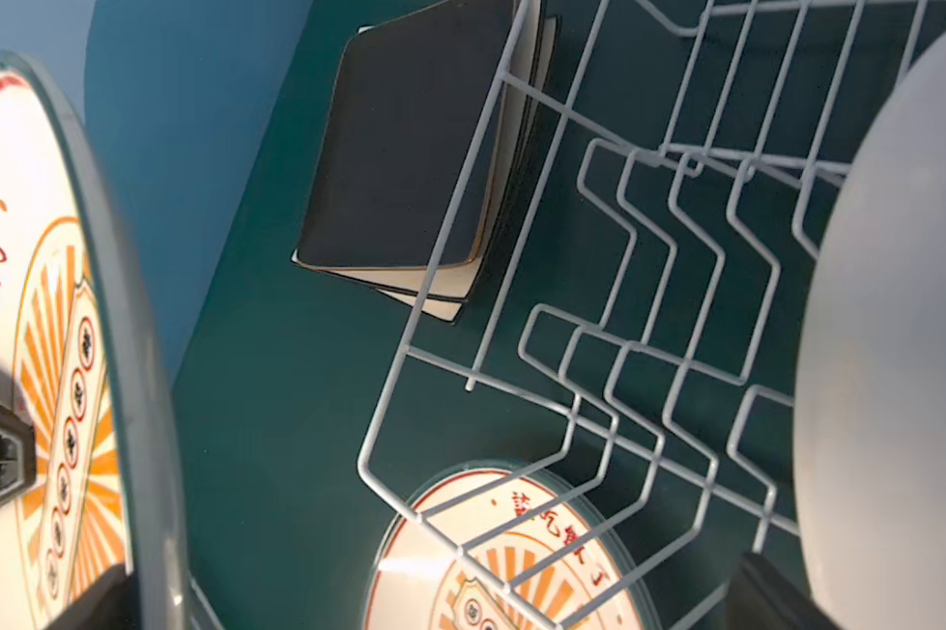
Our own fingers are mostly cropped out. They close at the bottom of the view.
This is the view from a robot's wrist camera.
Along the direction of approach, how far does the square plates located at (413, 140) lie ahead of the tips? Report lengths in meters.
=> 0.401
